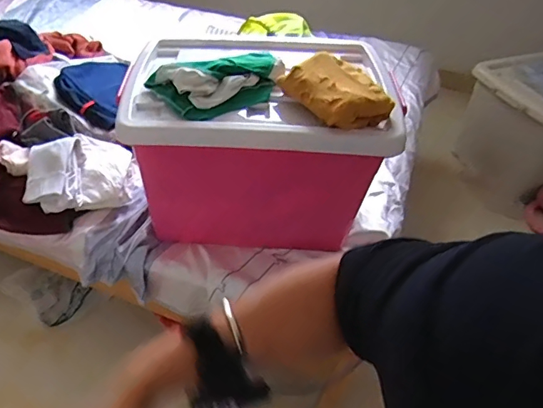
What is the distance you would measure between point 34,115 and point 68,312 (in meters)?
0.643

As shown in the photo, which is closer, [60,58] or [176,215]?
[176,215]

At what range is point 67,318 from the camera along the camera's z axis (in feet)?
4.704

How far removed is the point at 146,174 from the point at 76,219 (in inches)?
12.88

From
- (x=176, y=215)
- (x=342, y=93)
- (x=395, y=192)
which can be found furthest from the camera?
(x=395, y=192)

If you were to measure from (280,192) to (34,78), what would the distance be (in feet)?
2.848

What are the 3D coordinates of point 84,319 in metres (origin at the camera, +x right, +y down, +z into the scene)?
(-0.629, 0.388, 1.453)

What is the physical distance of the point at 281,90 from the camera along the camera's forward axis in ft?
3.224

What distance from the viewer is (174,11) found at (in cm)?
208.5

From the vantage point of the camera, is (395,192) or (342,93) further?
(395,192)

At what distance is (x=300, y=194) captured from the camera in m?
1.034

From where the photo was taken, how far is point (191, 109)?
0.903 meters

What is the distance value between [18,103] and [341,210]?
97.1 cm

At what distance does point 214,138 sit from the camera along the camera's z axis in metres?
0.889

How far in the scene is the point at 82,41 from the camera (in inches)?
66.54

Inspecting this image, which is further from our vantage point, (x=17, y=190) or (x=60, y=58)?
(x=60, y=58)

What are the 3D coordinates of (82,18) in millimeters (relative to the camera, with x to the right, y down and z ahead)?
(-856, -836, 2016)

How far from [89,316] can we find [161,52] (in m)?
0.886

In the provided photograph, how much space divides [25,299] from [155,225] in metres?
0.647

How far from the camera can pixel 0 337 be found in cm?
181.1

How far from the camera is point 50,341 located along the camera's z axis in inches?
55.42

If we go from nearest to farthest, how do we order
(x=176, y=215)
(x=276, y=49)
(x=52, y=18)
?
(x=176, y=215) < (x=276, y=49) < (x=52, y=18)

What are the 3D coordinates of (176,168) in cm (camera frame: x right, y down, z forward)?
(-20.3, -7.4, 95.3)
